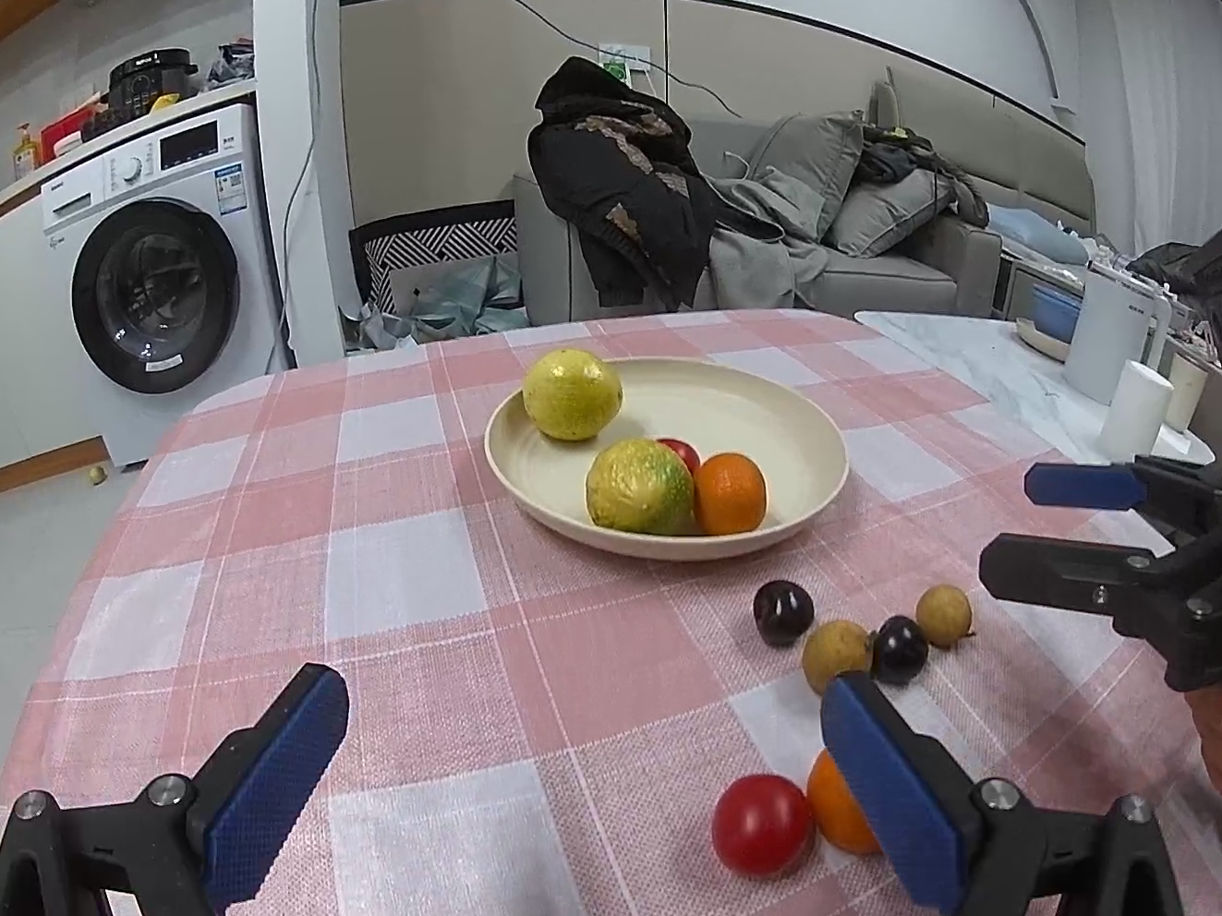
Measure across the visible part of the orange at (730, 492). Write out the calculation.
Real span ~ 3.6 cm
Edge pixels: (727, 453), (734, 534)
Span in the image = sqrt((734 - 727)**2 + (534 - 453)**2) = 81 px
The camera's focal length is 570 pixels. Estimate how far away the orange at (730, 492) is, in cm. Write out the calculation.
Depth = focal length * real span / span in the image = 570 * 3.6 / 81 = 25.3 cm
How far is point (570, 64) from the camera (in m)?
0.990
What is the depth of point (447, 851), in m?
0.147
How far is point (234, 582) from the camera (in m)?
0.242
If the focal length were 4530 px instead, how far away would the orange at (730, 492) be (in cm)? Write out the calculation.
Depth = focal length * real span / span in the image = 4530 * 3.6 / 81 = 201.3 cm
